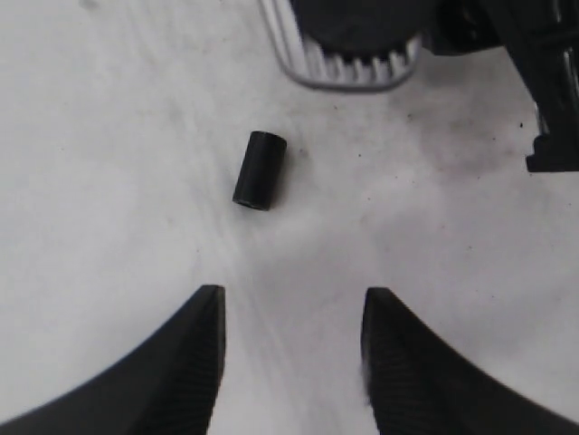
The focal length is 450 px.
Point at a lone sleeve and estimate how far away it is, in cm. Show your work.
Pixel: (260, 169)
Edges: (250, 208), (269, 133)
Span in the image = sqrt((269 - 250)^2 + (208 - 133)^2) = 77 px
True span: about 3.5 cm
Depth = focal length * true span / span in the image = 450 * 3.5 / 77 = 20.5 cm
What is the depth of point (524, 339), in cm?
20.7
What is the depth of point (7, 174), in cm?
20.9
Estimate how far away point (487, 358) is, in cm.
20.5
